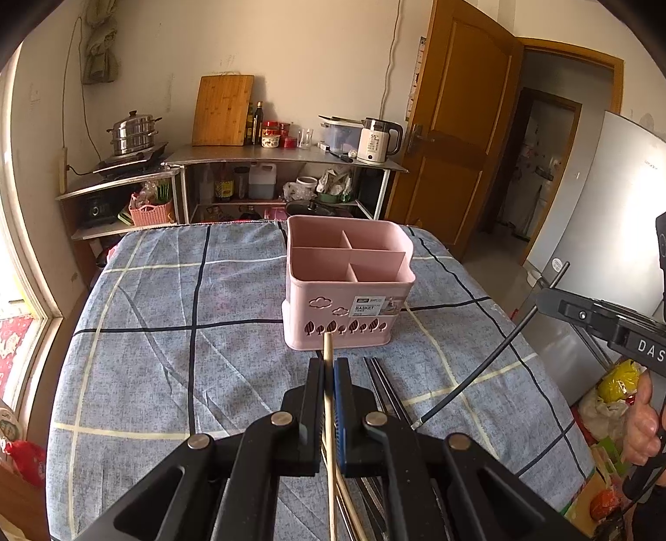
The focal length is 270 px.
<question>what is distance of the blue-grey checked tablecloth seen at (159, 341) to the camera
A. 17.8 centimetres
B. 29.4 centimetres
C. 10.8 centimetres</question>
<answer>B</answer>
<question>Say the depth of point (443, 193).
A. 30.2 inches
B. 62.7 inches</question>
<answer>B</answer>
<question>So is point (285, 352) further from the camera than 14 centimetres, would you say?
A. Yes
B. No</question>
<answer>A</answer>
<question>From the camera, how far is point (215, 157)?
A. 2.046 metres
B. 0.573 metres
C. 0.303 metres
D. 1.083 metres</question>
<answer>D</answer>
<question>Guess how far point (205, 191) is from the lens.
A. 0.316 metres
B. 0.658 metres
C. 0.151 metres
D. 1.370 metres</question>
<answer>D</answer>
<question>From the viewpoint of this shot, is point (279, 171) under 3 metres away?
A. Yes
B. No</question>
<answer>A</answer>
